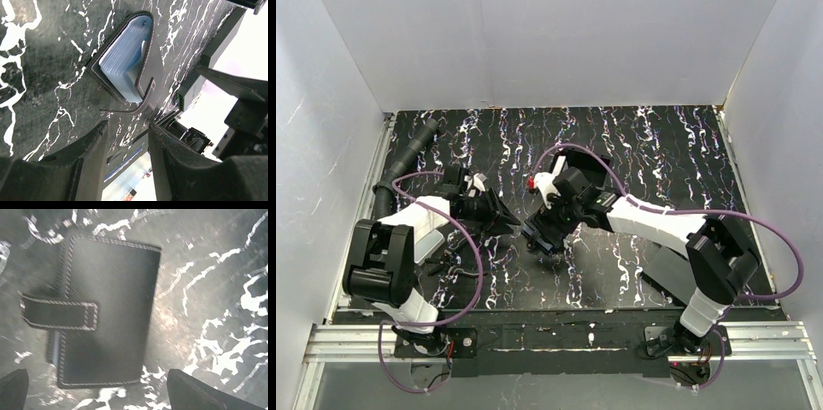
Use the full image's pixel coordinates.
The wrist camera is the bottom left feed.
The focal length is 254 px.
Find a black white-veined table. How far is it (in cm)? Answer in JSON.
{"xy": [226, 344], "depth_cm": 21.0}
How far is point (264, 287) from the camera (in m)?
0.200
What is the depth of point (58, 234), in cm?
20.1
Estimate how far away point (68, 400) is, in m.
0.226
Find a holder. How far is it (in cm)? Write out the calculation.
Position in the image: (108, 310)
Edge pixels: (72, 388), (97, 236)
Apparent span = sqrt((97 - 72)^2 + (388 - 236)^2) = 154 px
Actual span ≈ 11.4 cm
Depth = focal length * actual span / apparent span = 254 * 11.4 / 154 = 18.8 cm
